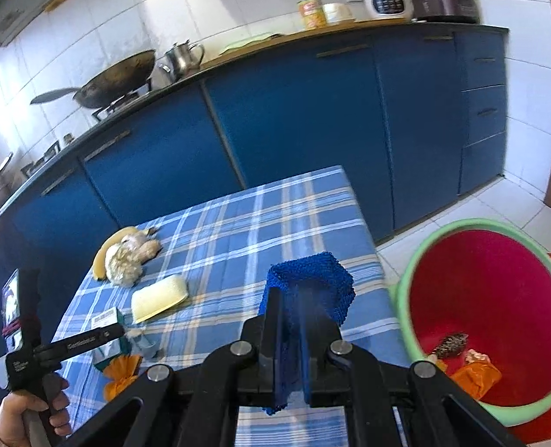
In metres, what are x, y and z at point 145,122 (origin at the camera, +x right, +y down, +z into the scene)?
(-0.322, -0.248, 0.572)

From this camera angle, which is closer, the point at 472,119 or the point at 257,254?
the point at 257,254

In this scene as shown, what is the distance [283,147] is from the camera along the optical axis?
0.698 metres

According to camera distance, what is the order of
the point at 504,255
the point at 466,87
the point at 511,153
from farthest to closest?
the point at 511,153 > the point at 466,87 > the point at 504,255

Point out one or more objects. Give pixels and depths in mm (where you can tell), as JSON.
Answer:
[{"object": "blue knitted scrubber", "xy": [308, 287]}, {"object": "red green-rimmed basin", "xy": [489, 308], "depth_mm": 303}]

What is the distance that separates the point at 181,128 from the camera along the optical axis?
0.605m

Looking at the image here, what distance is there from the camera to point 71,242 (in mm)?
657

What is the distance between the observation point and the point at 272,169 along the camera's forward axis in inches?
28.46

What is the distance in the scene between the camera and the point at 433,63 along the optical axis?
0.650 meters

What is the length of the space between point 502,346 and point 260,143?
69.5 cm

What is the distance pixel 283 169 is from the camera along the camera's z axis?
73.3 centimetres

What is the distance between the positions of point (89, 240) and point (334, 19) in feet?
3.606

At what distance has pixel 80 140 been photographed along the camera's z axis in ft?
1.741

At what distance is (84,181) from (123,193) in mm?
125

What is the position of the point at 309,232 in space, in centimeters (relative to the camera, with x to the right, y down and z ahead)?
(4.4, 1.1, 34.6)

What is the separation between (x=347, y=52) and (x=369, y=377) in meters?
0.749

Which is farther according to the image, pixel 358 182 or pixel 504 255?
pixel 358 182

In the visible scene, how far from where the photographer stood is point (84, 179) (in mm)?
587
